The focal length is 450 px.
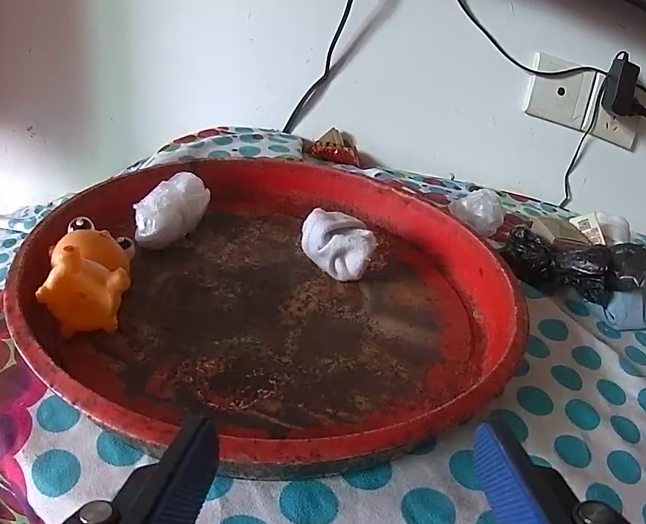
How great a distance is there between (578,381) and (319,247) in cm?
20.1

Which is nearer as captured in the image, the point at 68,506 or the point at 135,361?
the point at 68,506

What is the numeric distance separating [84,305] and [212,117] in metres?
0.430

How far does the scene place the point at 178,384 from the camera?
21.5 centimetres

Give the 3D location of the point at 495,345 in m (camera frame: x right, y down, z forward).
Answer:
(0.106, 0.050, 0.260)

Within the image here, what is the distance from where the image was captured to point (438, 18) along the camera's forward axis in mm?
484

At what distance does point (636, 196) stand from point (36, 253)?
70.5cm

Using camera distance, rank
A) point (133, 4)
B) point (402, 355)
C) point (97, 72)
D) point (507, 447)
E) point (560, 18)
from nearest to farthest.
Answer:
point (507, 447) → point (402, 355) → point (560, 18) → point (133, 4) → point (97, 72)

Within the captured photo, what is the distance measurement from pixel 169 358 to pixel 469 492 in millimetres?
167

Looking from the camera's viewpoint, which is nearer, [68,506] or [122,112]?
[68,506]

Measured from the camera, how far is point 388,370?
0.806 feet

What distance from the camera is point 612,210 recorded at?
0.556 metres

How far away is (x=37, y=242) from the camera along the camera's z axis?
0.247m

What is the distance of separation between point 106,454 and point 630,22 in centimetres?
69.1

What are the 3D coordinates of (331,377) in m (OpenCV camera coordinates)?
(0.004, 0.061, 0.236)

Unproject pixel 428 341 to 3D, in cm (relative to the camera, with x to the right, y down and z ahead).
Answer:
(6.6, 4.9, 27.5)

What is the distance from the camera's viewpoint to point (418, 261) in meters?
0.364

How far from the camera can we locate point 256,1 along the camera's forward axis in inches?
19.80

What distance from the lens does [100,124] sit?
23.88 inches

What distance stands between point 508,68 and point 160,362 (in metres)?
0.514

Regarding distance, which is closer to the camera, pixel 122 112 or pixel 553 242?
pixel 553 242

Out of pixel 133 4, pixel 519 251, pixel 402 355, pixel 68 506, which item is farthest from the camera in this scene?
pixel 133 4

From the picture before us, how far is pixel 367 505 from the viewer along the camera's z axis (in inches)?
6.67
